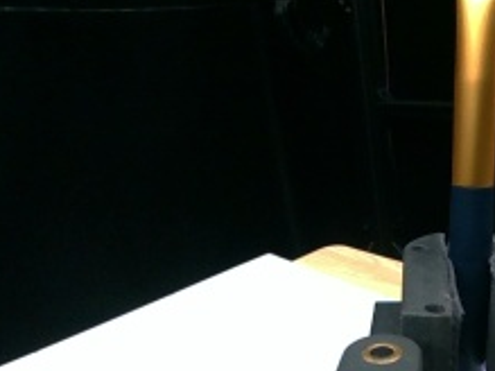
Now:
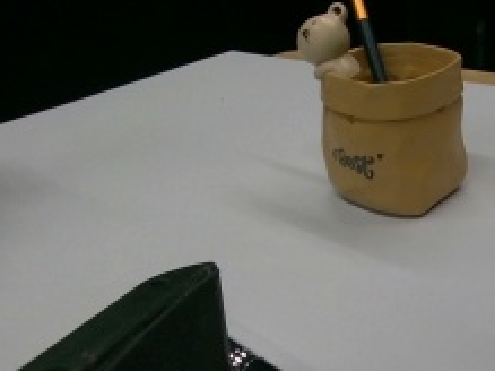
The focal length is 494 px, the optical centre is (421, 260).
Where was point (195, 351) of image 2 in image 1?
on the gripper
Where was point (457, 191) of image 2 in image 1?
out of view
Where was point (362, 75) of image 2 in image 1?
out of view
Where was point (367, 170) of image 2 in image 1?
out of view
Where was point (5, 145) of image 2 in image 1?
out of view
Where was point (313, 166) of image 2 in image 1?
out of view
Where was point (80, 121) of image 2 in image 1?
out of view
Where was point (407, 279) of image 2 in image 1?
out of view
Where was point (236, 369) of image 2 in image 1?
out of view
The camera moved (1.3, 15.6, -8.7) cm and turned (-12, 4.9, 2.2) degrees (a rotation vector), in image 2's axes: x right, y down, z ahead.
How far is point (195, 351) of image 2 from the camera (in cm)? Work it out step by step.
Match in image 1: it moves with the camera, so can't triangulate
Depth by eye ≈ 7.3 cm
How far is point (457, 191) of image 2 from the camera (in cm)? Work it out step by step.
Match in image 1: out of view, so can't triangulate
Depth by eye ≈ 29.9 cm
